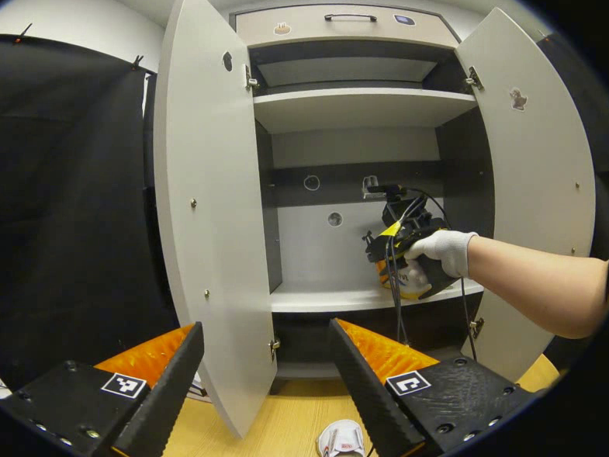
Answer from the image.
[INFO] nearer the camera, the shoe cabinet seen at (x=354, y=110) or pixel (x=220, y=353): pixel (x=220, y=353)
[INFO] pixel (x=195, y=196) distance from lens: 20.6 cm
